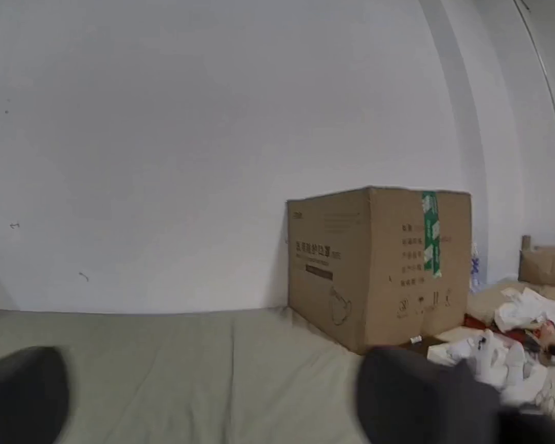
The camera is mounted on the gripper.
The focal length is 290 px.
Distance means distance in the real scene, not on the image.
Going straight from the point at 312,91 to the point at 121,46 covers 99.2cm.
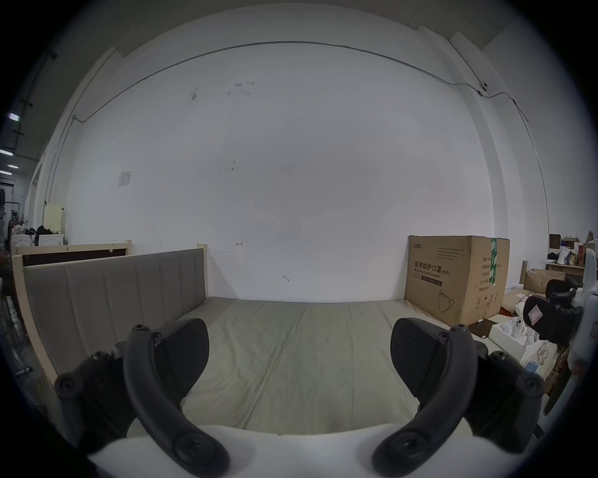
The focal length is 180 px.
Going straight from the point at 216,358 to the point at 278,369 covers 22.6cm.
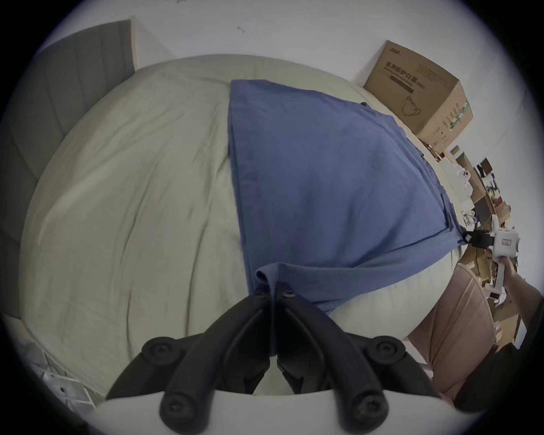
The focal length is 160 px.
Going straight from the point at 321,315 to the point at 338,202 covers 14.6cm.
